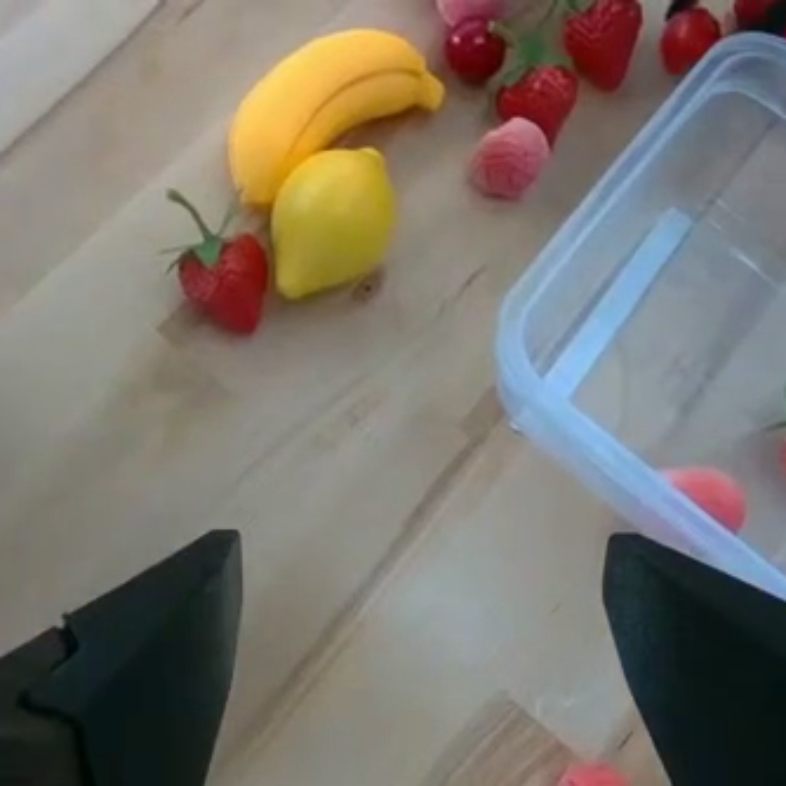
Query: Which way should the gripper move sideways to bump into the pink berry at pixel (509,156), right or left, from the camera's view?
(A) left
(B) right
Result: B
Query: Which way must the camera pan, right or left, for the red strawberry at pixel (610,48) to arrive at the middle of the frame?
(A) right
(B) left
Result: A
